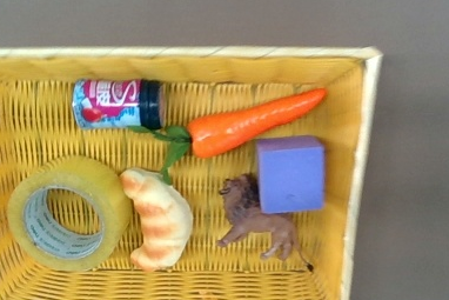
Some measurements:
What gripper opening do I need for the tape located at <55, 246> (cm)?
approx. 11.7 cm
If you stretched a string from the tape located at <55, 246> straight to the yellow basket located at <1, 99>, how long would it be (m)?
approx. 0.159 m
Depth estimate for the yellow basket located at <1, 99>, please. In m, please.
approx. 0.454 m
